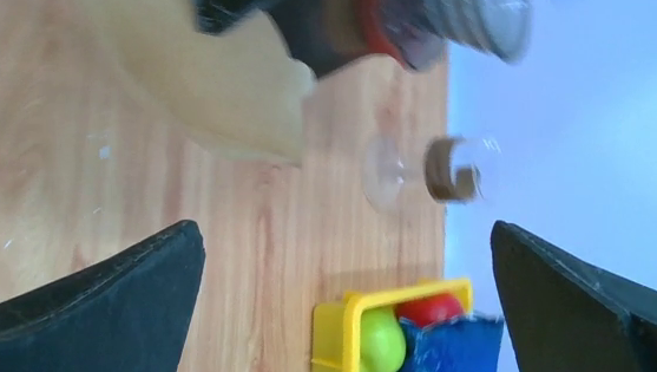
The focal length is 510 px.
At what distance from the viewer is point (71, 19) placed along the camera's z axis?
0.328 m

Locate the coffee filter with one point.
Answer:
(212,70)

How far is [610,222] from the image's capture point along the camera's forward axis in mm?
602

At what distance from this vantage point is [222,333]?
0.416 m

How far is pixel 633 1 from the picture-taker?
60.3 centimetres

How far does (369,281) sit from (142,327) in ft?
1.567

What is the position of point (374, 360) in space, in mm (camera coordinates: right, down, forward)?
(43, 160, 467)

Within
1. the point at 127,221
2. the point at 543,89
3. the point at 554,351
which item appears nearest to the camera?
the point at 554,351

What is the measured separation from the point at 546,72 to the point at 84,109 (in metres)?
0.572

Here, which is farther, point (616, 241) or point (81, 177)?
point (616, 241)

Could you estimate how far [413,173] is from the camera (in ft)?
2.124

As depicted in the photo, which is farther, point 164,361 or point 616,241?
point 616,241

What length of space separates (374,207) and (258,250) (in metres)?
0.179

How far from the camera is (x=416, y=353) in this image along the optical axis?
48.4 centimetres

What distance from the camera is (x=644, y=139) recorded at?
58.4cm

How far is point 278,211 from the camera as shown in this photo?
46.6cm

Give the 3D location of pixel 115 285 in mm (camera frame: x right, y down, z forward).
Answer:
(-40, 19, 98)

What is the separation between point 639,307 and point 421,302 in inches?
19.94
